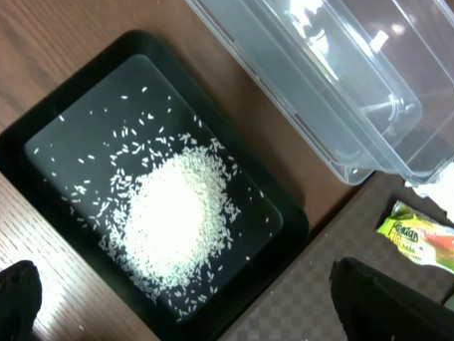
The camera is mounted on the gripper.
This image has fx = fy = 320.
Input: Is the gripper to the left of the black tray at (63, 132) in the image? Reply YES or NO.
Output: NO.
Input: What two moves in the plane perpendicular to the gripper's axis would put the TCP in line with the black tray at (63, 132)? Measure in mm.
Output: Left by 122 mm / down by 44 mm.
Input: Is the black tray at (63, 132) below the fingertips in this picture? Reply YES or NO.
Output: NO.
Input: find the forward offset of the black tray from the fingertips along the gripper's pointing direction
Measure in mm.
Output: About 235 mm.
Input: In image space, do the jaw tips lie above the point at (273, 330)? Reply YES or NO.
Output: YES.
